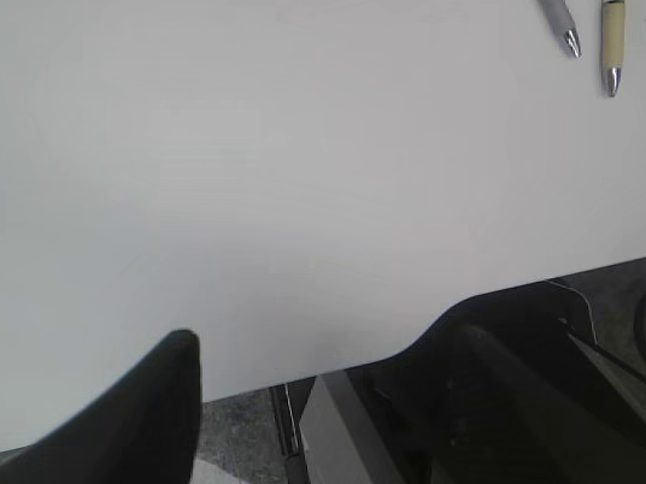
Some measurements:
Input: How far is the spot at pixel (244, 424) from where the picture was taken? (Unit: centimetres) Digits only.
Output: 108
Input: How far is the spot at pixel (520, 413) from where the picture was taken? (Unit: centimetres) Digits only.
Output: 9
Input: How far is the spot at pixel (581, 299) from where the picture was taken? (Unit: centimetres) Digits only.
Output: 94
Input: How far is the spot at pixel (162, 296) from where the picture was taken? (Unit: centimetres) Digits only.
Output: 33
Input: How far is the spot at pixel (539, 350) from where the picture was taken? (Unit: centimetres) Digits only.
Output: 75
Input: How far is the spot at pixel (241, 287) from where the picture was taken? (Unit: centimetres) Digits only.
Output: 33
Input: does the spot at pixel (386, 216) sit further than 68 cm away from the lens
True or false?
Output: False
